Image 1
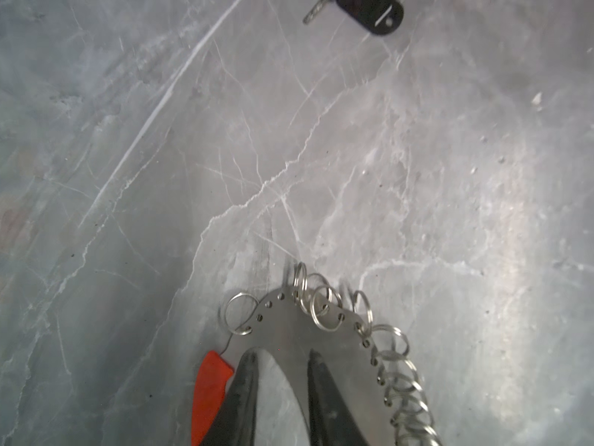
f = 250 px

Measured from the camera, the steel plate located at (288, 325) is 14.9 cm away.
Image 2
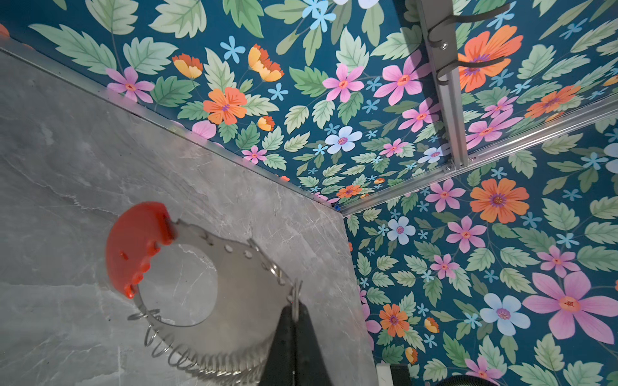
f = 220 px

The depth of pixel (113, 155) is 28.4 cm.
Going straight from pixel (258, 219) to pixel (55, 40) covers 36.5 cm.
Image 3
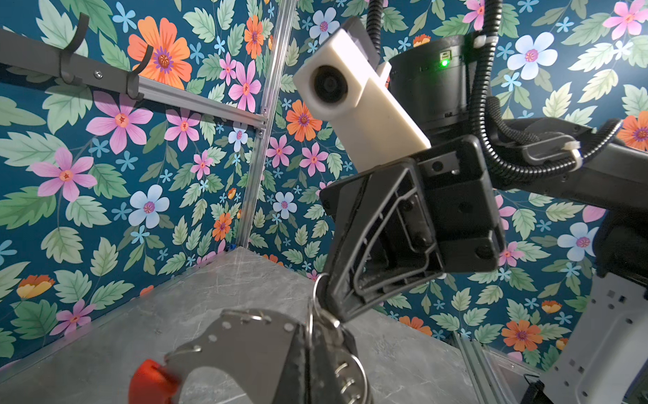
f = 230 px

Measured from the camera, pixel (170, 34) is 40.2 cm away.
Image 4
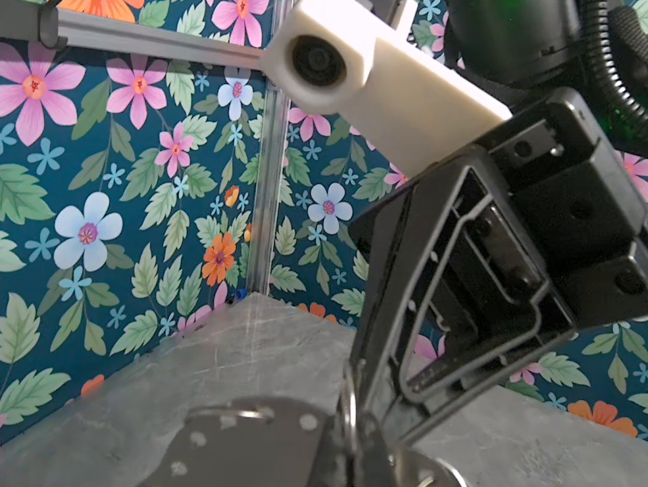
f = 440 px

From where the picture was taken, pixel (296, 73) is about 15.1 cm away.
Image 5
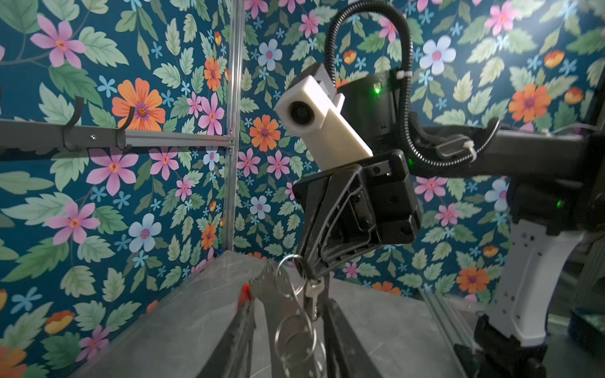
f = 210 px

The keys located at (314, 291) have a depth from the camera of 13.6 cm.
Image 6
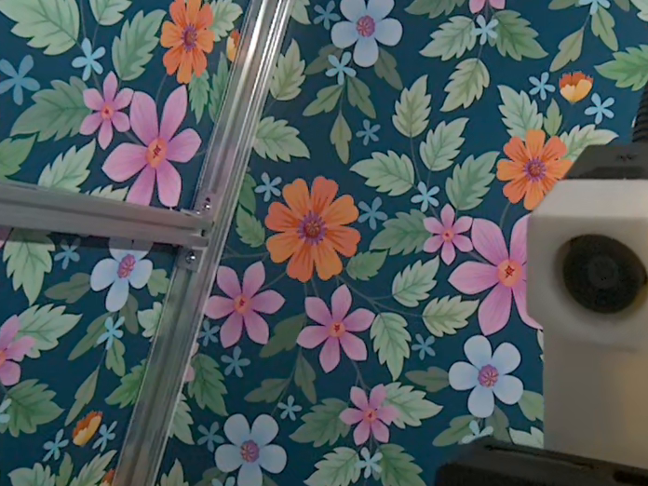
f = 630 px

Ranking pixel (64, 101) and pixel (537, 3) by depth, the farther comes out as pixel (537, 3).
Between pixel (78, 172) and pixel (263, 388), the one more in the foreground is pixel (78, 172).
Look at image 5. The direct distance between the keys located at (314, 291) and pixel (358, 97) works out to 18.3 cm.
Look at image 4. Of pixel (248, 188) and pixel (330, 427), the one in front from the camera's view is pixel (330, 427).
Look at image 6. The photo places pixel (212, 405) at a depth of 82.9 cm.
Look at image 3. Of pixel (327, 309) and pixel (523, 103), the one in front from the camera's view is pixel (327, 309).
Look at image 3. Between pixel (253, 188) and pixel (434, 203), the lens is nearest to pixel (434, 203).
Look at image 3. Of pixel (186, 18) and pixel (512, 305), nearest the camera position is pixel (186, 18).
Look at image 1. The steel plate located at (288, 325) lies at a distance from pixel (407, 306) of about 6.9 cm.
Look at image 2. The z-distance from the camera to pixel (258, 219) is 45.2 cm.
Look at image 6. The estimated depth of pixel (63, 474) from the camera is 74.7 cm.
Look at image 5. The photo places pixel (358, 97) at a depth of 22.0 cm.
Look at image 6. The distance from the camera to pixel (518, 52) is 71.4 cm.
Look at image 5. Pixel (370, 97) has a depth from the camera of 21.6 cm.
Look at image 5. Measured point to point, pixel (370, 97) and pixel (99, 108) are 45.6 cm apart.
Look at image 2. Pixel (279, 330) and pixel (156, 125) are 39.2 cm apart.
